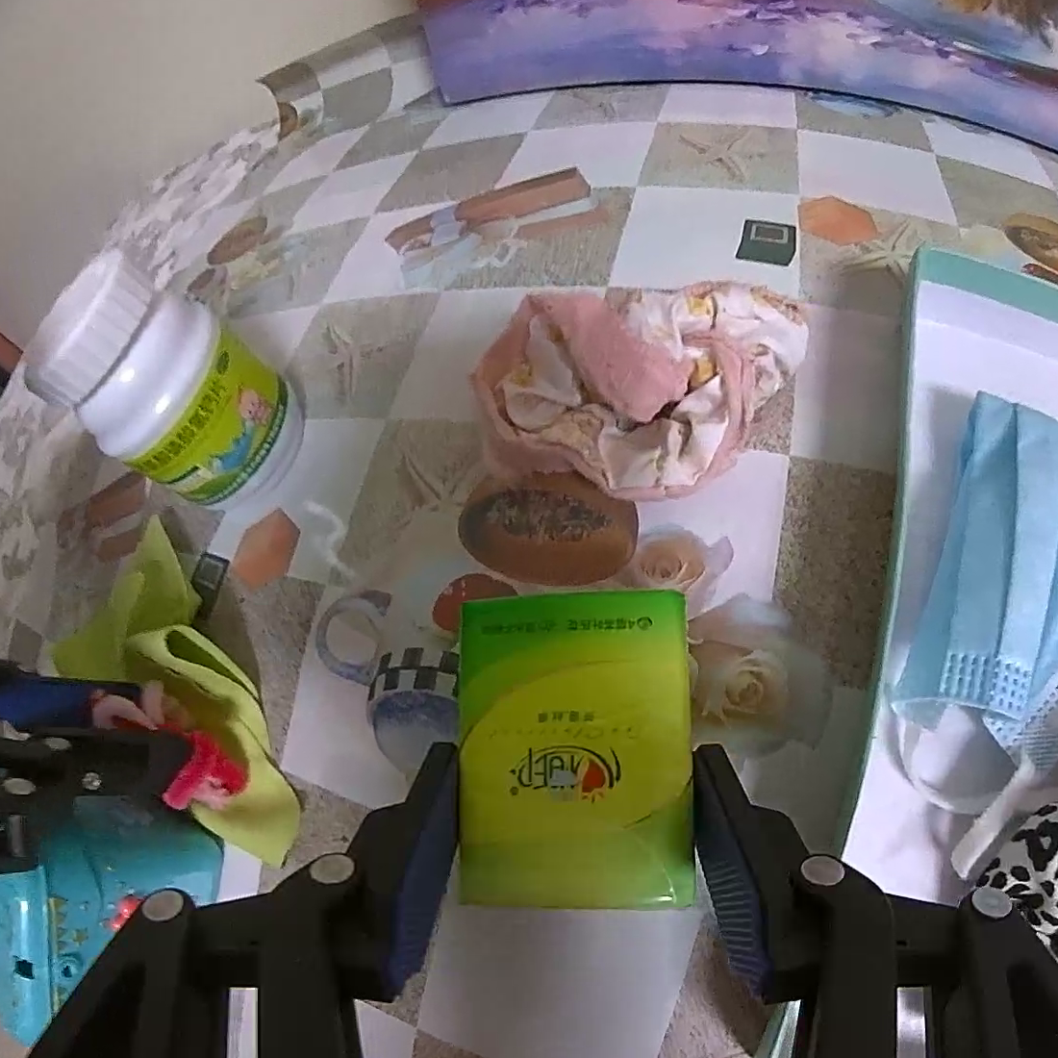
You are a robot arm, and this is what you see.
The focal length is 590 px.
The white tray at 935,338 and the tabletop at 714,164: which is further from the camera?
It would be the tabletop.
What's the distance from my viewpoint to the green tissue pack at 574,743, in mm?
Depth: 107 millimetres.
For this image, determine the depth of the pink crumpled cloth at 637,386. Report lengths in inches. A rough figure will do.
Estimated at 5 inches.
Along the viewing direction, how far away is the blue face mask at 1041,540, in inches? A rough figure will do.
It's about 4 inches away.
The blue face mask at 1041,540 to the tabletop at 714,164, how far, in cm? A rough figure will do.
About 20 centimetres, straight-line.
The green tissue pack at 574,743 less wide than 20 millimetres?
Nope
